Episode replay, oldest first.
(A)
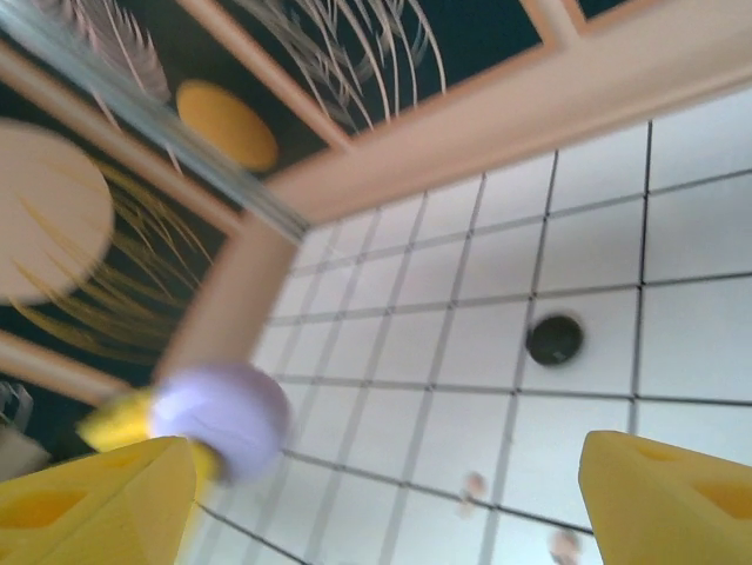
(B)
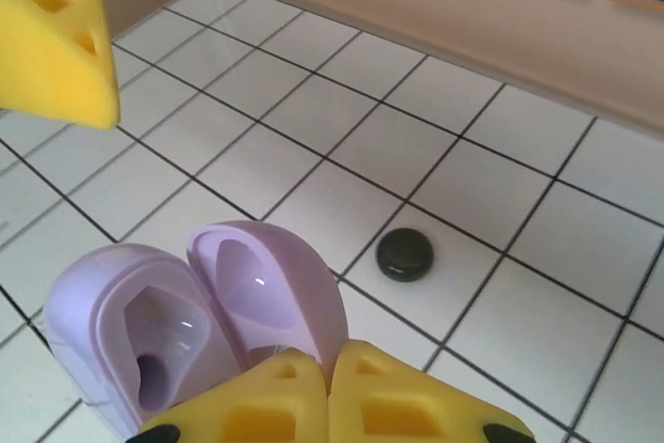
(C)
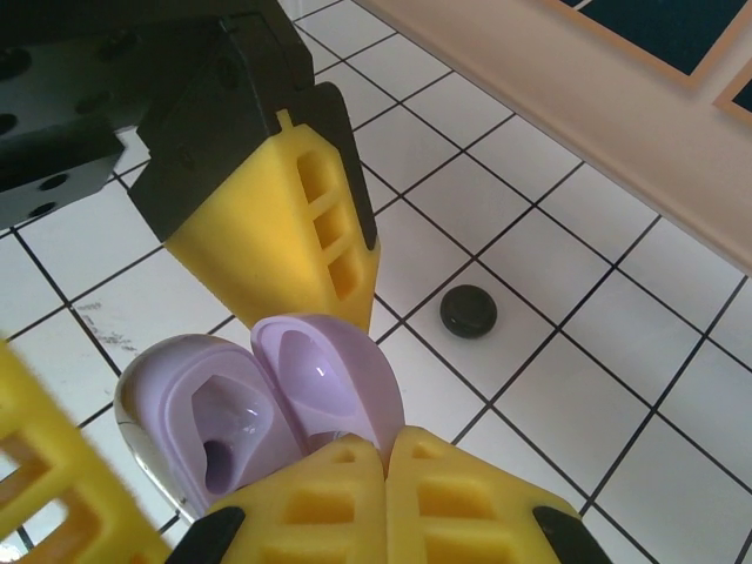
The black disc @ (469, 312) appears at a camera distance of 396 mm.
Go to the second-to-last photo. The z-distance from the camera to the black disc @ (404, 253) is 408 mm.
